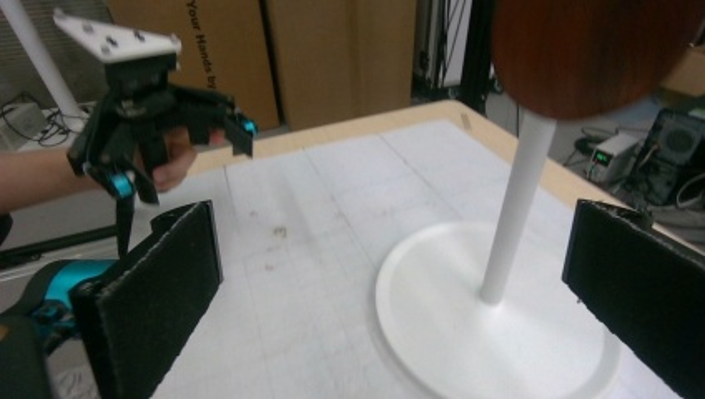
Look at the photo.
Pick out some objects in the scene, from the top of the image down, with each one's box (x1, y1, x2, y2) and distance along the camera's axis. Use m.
cardboard box: [108, 0, 279, 130], 1.728 m
cardboard box: [264, 0, 416, 130], 1.850 m
white round lamp stand: [0, 0, 86, 133], 1.631 m
black speaker: [627, 108, 705, 206], 1.302 m
white round lamp stand: [376, 113, 620, 399], 0.315 m
white power supply box: [585, 133, 638, 185], 1.438 m

